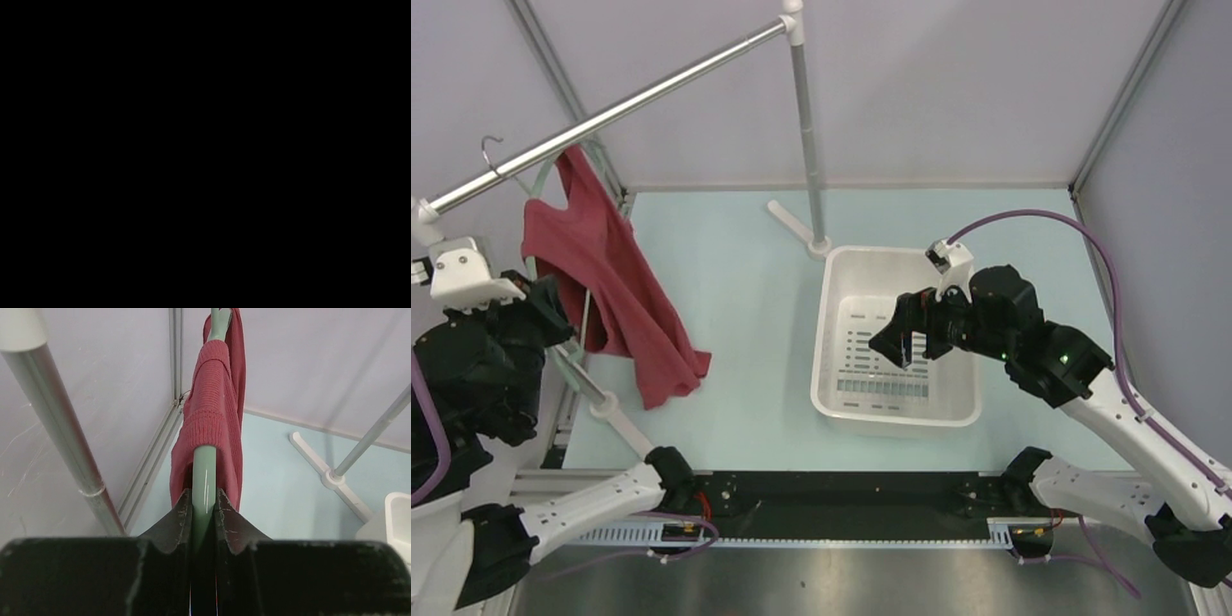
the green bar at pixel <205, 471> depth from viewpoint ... 12.2 cm.
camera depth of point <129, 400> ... 58.1 cm.
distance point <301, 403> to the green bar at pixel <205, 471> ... 77.8 cm.
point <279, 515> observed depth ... 64.1 cm.
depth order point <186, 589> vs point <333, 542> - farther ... Point <186, 589>.
